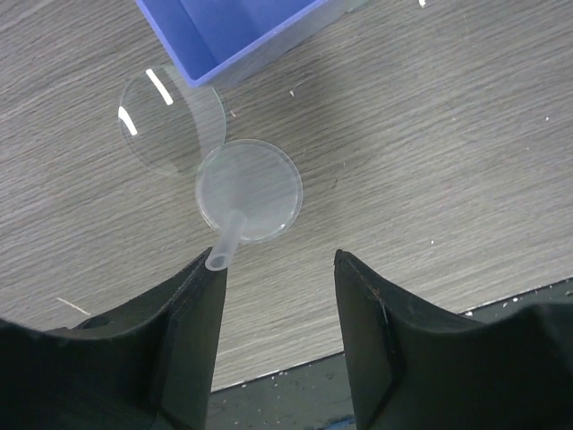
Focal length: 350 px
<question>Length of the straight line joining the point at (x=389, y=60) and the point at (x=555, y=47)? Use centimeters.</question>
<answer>I get 8.8 cm.</answer>
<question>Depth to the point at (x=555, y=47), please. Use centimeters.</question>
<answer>Looks like 18.5 cm.</answer>
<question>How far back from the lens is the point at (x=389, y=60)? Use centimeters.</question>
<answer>18.7 cm, roughly.</answer>
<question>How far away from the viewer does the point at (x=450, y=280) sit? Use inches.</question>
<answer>Somewhere near 9.0 in.</answer>
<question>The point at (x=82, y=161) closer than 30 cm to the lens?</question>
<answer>yep</answer>
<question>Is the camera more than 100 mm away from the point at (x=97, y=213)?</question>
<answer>yep</answer>
